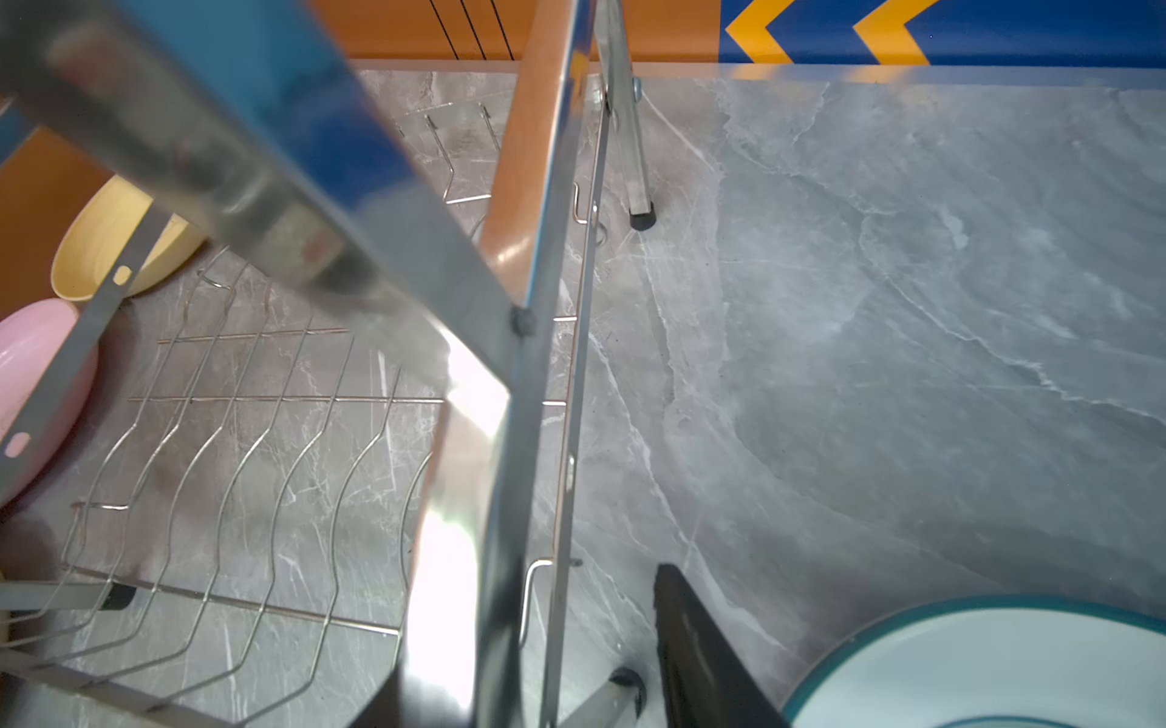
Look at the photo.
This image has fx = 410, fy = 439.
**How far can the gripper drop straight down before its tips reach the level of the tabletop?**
100 millimeters

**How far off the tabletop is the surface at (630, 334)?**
0 millimeters

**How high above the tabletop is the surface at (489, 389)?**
155 millimeters

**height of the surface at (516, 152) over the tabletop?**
152 millimeters

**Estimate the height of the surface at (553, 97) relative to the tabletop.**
151 millimeters

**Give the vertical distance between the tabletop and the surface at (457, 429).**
153 millimeters

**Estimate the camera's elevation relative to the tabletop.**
202 millimeters

